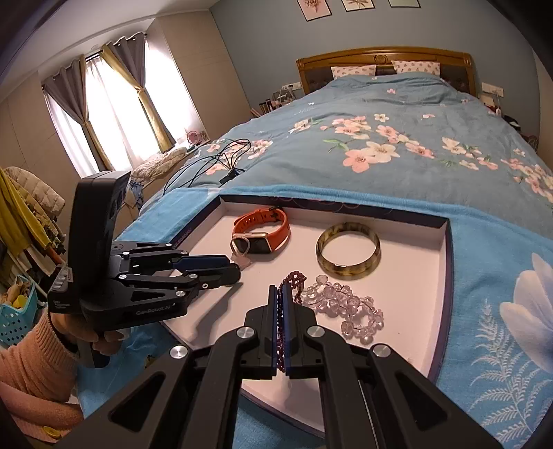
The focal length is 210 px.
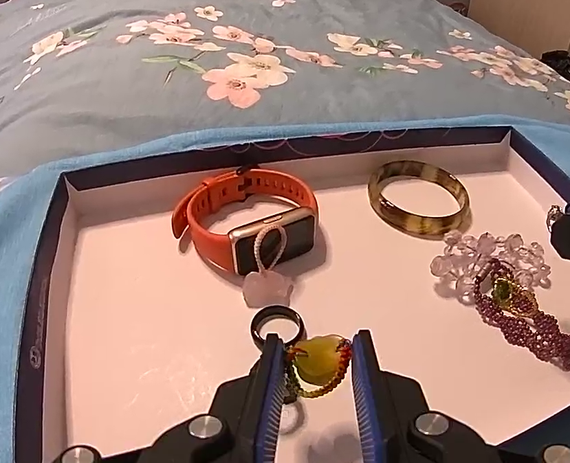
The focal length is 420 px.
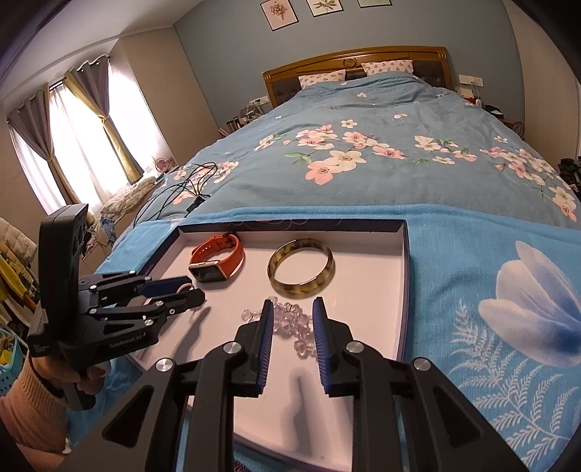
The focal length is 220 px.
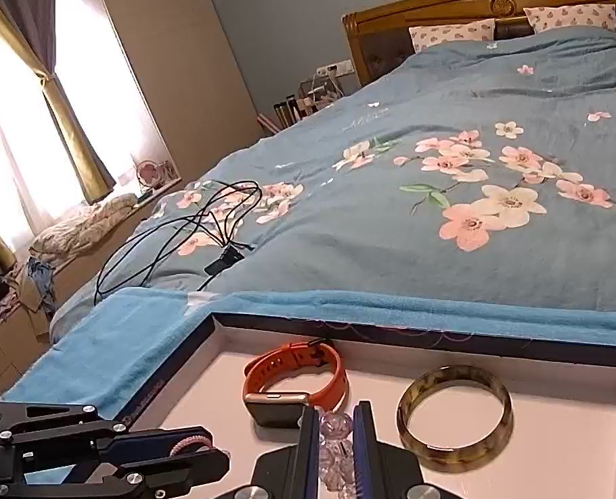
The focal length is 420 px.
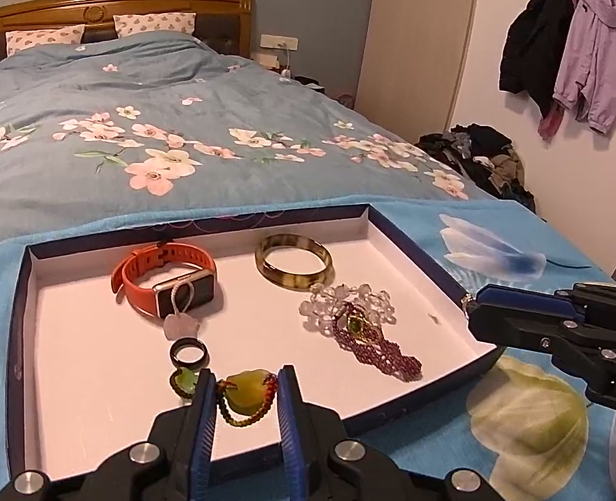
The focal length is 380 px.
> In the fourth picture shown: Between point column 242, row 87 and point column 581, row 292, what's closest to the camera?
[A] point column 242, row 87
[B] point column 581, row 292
[B]
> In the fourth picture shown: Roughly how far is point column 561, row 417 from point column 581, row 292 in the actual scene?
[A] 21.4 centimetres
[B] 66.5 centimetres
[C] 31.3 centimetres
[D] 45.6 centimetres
[A]
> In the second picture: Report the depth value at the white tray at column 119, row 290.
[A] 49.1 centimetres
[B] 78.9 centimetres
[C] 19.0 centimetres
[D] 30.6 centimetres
[C]
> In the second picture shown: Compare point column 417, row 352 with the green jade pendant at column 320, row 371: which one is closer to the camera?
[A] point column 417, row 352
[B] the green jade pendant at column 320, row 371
[B]
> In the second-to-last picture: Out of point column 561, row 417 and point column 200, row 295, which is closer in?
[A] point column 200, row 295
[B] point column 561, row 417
[B]
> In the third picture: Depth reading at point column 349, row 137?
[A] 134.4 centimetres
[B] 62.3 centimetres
[B]
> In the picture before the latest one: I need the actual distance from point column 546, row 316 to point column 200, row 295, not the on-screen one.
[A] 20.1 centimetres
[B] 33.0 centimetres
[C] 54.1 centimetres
[B]
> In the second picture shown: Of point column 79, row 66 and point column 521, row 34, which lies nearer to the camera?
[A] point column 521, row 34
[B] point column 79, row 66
[B]
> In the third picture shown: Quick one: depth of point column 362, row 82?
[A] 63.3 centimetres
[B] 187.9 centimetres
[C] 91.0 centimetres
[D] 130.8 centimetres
[D]
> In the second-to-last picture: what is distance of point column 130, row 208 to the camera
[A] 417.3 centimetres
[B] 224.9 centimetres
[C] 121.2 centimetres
[B]
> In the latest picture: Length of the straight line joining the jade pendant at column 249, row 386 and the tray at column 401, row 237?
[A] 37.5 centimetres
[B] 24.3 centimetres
[B]
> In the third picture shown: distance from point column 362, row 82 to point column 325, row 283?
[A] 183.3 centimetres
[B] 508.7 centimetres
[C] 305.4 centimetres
[A]
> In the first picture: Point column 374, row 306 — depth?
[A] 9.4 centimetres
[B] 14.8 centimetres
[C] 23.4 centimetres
[B]
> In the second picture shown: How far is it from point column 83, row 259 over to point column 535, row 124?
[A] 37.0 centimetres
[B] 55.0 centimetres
[A]
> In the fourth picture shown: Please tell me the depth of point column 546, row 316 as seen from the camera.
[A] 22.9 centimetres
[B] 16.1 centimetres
[A]
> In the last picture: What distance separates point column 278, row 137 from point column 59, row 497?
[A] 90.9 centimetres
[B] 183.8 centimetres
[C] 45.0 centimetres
[A]
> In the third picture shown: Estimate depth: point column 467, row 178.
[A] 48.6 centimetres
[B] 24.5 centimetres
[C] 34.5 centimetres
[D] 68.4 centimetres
[C]
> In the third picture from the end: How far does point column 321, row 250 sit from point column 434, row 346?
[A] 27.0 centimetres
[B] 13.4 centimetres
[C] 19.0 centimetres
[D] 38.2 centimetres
[B]
